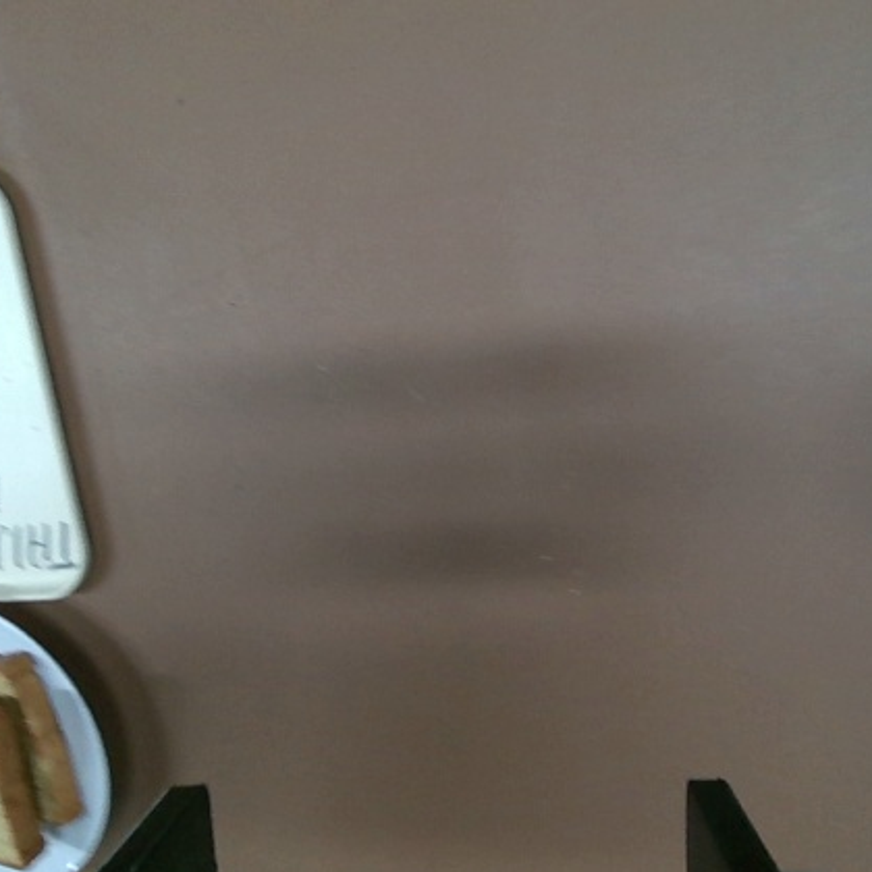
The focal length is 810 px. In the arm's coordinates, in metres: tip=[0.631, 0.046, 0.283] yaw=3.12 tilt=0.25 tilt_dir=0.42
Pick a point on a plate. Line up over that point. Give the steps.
Plate: pixel (90, 785)
Where the gripper would land: (599, 498)
Error right in the picture ≈ -0.316 m
Error up in the picture ≈ -0.193 m
Picture right, in the arm's axes = (cos(yaw), sin(yaw)) = (cos(3.12), sin(3.12)) = (-1.000, 0.022)
Picture up, in the arm's axes = (-sin(yaw), cos(yaw)) = (-0.022, -1.000)
Move = error right × picture right + error up × picture up = -0.316 × (-1.000, 0.022) + (-0.193) × (-0.022, -1.000) = (0.320, 0.186) m
Target = tip + move = (0.631, 0.046) + (0.320, 0.186) = (0.951, 0.232) m
Distance to move = √(0.320² + 0.186²) = 0.370 m
Lined up already (within 0.02 m)? 0.370 ≥ 0.02, so no
